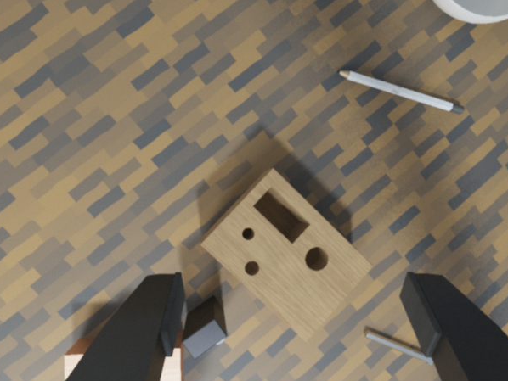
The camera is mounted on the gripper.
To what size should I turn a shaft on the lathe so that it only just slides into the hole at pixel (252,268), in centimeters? 1.3
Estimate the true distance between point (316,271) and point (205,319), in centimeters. 10.4
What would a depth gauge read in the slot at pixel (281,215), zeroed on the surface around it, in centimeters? 3.6
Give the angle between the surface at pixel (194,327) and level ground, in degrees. 90
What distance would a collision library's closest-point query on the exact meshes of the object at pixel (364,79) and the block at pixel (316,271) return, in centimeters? 12.5
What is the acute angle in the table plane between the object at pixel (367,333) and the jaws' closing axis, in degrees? 24
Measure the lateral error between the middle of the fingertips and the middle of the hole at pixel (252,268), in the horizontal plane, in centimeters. 3.7
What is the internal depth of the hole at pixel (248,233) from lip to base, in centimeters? 1.9
